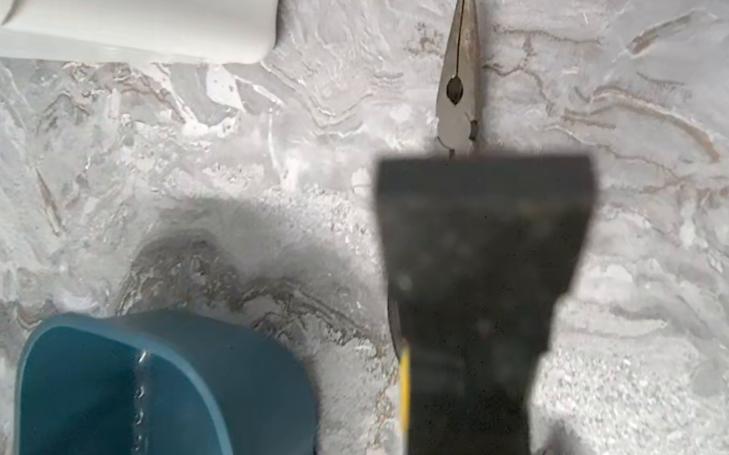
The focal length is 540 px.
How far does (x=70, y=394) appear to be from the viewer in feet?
1.137

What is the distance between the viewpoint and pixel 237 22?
268mm

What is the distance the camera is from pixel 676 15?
0.595 ft

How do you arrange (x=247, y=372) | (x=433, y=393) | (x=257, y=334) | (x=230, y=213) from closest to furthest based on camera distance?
(x=433, y=393) < (x=247, y=372) < (x=257, y=334) < (x=230, y=213)

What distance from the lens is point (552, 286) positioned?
6.4 cm

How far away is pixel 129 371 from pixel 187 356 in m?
0.139

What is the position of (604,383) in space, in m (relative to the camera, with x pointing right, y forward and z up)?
(0.097, 0.209, -0.059)

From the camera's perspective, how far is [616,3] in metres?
0.194

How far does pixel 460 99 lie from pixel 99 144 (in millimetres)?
269

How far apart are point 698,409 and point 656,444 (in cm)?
2.1

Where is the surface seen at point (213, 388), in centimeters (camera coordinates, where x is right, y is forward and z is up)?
(-5.9, 24.5, -6.1)

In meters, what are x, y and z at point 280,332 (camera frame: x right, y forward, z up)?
(-0.042, 0.311, -0.052)

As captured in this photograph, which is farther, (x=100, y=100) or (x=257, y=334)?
(x=100, y=100)

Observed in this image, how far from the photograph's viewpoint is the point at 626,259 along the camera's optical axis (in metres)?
0.200

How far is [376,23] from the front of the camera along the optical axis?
10.29 inches

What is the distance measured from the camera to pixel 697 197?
0.599 ft

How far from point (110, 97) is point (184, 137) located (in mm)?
75

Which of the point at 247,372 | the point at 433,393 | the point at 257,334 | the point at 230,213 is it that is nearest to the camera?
the point at 433,393

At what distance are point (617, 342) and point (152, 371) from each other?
28.4 centimetres

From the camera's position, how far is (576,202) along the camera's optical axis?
63 mm

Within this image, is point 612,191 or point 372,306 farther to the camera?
point 372,306

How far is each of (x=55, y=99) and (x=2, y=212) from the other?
10.5 cm
